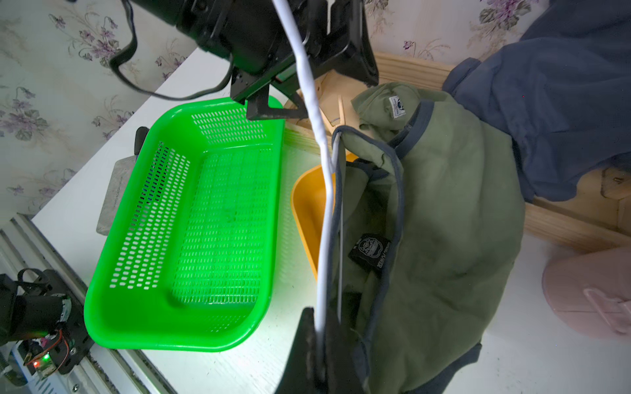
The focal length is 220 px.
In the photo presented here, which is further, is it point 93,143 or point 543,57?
point 93,143

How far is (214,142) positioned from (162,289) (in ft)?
0.920

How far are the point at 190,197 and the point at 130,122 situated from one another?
0.335 meters

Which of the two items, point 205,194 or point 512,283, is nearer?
point 512,283

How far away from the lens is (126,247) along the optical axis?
1.128ft

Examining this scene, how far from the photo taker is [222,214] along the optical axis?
42.6 cm

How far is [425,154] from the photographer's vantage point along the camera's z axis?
30.2cm

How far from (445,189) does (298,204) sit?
0.697ft

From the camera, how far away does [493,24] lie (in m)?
0.405

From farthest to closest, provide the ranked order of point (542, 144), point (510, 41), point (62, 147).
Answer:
point (62, 147), point (510, 41), point (542, 144)

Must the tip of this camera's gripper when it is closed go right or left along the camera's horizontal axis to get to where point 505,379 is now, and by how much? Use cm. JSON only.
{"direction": "right", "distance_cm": 23.2}

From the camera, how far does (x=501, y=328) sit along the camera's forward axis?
294mm

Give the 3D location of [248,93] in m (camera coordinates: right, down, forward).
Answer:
(-0.065, -0.091, 0.209)

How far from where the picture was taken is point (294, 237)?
0.394m

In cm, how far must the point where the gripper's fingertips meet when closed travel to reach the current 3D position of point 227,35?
18.0

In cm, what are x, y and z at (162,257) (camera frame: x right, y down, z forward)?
(-27.5, 10.2, 39.2)

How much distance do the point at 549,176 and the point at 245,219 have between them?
19.22 inches

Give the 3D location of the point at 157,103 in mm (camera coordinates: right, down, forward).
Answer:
(-437, -236, 603)

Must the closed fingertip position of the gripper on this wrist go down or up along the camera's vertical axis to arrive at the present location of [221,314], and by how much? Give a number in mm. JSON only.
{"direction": "down", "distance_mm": 122}

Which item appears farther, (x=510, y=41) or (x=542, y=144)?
(x=510, y=41)

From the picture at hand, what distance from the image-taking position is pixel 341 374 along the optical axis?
0.063m

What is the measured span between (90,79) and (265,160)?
0.504m

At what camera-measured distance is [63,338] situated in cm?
37.1

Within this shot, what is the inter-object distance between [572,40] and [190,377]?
699 millimetres

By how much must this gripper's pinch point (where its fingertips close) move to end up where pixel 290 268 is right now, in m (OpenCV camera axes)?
(-0.047, 0.064, 0.277)

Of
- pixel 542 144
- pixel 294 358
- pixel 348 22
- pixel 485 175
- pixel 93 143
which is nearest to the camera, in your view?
pixel 294 358

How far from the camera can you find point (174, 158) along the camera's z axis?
440 mm
